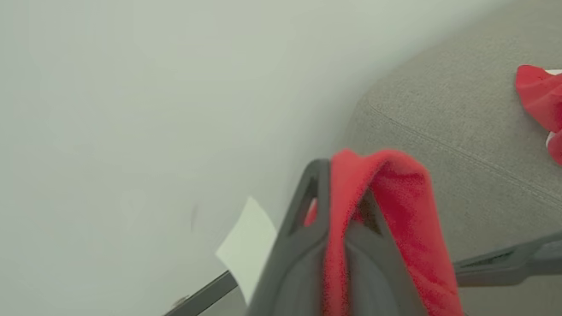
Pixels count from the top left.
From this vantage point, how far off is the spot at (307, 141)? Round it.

Depth: 74 centimeters.

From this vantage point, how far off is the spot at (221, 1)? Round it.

Depth: 52 centimeters.

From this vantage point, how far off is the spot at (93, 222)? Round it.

Depth: 56 centimeters.

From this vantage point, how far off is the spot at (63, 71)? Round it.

Depth: 46 centimeters.

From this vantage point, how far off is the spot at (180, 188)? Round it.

Depth: 62 centimeters.

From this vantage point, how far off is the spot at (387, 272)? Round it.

Depth: 7 centimeters.

